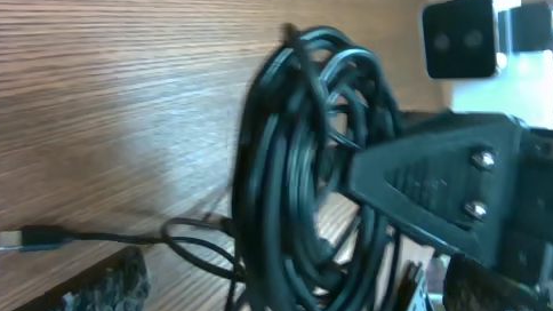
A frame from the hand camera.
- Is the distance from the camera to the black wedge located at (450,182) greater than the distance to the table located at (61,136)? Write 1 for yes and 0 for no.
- 0
